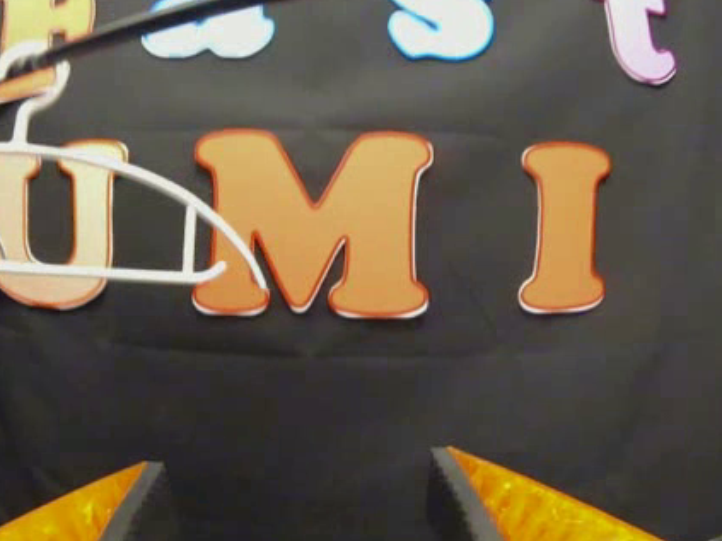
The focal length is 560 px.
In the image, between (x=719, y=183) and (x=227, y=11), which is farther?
(x=719, y=183)

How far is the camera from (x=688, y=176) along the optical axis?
91.2 cm

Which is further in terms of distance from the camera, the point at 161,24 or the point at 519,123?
the point at 519,123

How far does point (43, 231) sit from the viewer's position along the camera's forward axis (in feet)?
2.812

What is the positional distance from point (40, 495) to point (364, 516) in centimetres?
67.9

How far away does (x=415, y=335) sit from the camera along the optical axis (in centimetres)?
89.3

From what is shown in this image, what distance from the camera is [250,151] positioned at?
2.830 ft

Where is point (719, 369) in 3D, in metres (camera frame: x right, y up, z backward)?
(0.742, -0.240, -0.931)

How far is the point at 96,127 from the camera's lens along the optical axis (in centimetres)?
84.3

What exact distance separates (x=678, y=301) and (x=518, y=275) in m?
0.350

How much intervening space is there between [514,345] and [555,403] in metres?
0.153

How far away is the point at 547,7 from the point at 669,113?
1.085ft

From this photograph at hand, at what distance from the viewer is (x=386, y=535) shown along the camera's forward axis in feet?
2.961

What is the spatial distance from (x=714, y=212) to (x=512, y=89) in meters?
0.495

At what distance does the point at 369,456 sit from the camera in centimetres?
89.6

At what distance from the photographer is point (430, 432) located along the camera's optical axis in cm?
90.1

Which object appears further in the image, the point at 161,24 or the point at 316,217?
the point at 316,217

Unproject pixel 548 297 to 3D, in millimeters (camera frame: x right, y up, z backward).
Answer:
(325, -56, -904)

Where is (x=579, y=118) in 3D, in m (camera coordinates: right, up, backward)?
(0.402, 0.298, -0.896)

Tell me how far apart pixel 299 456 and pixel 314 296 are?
12.53 inches

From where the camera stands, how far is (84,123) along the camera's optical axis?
84.1 cm
